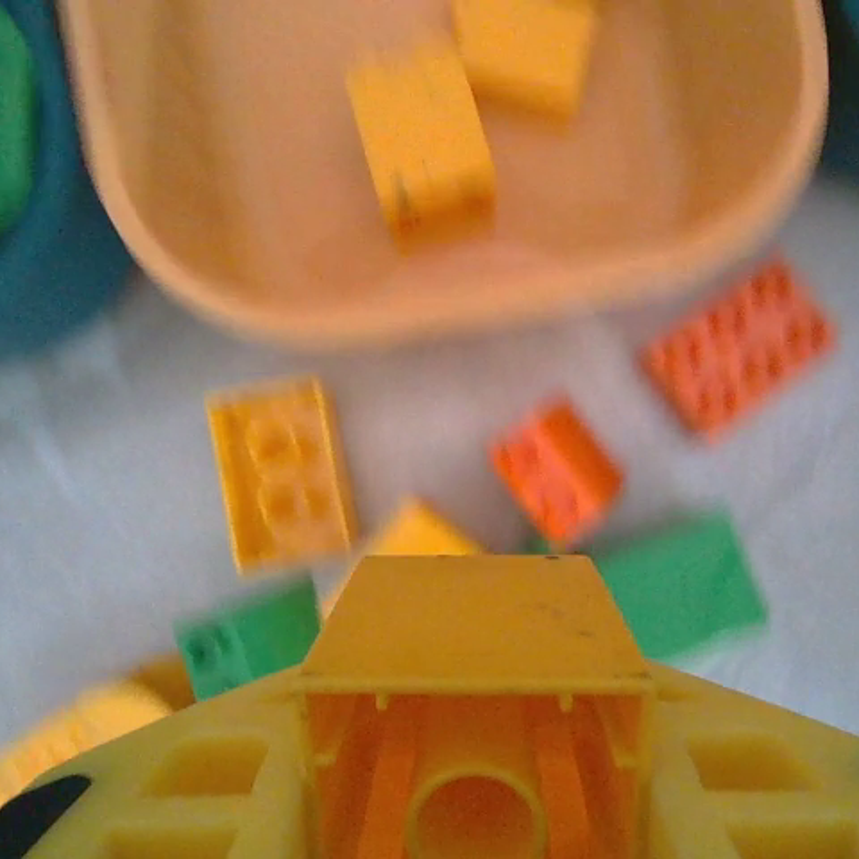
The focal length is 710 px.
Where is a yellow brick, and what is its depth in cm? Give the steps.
Location: (414, 106)
Opposite edges: (398, 57), (447, 220)
Size in pixels = √((447 - 398)² + (220 - 57)²) = 170 px
Physical size ≈ 4.4 cm
Depth = focal length × physical size / size in pixels = 710 × 4.4 / 170 = 18.4 cm
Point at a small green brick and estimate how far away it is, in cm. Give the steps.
Location: (258, 636)
Opposite edges: (187, 663), (318, 614)
Size in pixels = √((318 - 187)² + (663 - 614)²) = 140 px
Physical size ≈ 3.6 cm
Depth = focal length × physical size / size in pixels = 710 × 3.6 / 140 = 18.3 cm
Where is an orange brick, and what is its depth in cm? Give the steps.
Location: (727, 358)
Opposite edges: (669, 400), (810, 299)
Size in pixels = √((810 - 669)² + (400 - 299)²) = 173 px
Physical size ≈ 4.9 cm
Depth = focal length × physical size / size in pixels = 710 × 4.9 / 173 = 20.1 cm
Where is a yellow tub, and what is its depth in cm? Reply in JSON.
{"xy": [226, 161], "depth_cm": 21.2}
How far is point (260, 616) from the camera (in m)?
0.188
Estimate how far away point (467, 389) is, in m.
0.216
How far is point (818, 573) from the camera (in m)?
0.213
